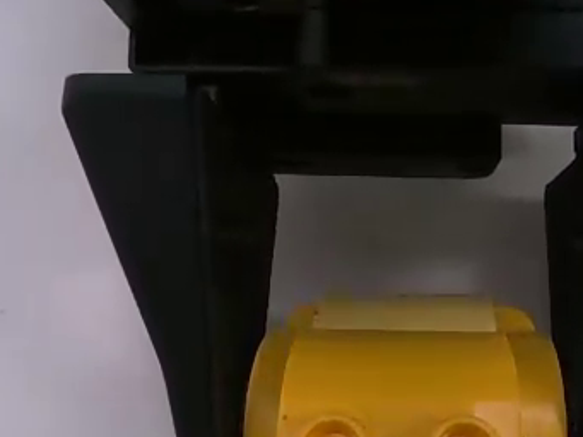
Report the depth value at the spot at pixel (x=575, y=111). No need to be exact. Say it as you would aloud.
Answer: eleven centimetres
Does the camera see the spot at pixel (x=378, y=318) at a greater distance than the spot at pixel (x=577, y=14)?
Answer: yes
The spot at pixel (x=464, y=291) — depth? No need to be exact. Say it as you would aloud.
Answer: fifteen centimetres
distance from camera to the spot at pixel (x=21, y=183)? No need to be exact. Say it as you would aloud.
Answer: nineteen centimetres
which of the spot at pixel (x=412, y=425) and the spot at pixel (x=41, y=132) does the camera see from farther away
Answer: the spot at pixel (x=41, y=132)
